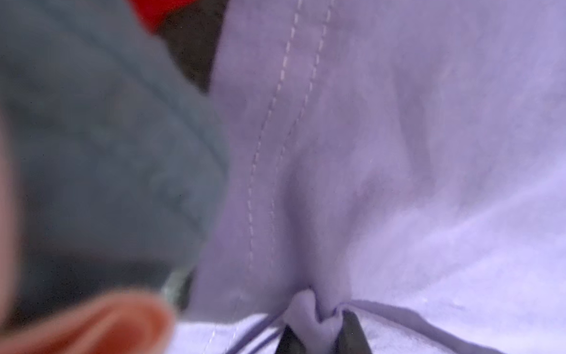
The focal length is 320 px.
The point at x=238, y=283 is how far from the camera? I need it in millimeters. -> 97
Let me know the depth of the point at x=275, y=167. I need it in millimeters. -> 79
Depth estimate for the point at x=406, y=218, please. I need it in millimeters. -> 81
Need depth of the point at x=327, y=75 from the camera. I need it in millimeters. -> 69
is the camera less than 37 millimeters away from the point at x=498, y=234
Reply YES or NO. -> NO.
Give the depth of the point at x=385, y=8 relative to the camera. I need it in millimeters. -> 63
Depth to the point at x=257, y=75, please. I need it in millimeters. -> 70
